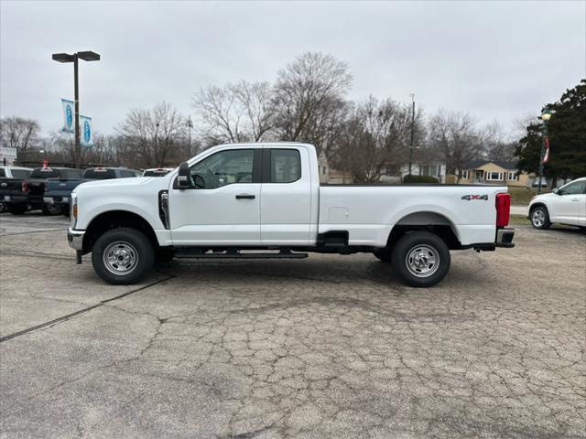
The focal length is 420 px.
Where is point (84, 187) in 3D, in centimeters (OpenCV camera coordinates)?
(-296, -46, 591)

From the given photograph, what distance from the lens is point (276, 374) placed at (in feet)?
11.2

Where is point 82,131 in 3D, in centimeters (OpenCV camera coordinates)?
(-1039, -437, 2058)

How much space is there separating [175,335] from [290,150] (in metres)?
3.03

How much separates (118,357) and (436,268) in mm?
4314

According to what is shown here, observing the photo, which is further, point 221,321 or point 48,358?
point 221,321

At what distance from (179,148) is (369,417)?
188 ft

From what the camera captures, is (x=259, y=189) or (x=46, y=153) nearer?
(x=259, y=189)

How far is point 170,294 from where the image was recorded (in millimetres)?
5625

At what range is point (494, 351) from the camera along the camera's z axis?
3873 mm

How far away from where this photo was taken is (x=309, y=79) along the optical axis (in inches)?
1789

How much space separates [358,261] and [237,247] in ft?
9.73

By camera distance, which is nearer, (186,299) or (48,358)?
(48,358)

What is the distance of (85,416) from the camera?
281 cm

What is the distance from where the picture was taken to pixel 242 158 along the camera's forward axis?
594 centimetres

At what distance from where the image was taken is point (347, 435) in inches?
104

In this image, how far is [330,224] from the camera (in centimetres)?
588

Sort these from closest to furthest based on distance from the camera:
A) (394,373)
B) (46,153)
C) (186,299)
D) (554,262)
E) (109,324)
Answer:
(394,373) → (109,324) → (186,299) → (554,262) → (46,153)

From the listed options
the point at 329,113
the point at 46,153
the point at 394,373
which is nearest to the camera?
the point at 394,373

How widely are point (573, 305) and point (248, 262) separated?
503 centimetres

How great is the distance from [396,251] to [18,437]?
4748mm

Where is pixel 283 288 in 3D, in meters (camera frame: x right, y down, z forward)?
(-0.14, 0.99, 5.94)

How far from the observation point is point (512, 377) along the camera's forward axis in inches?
134
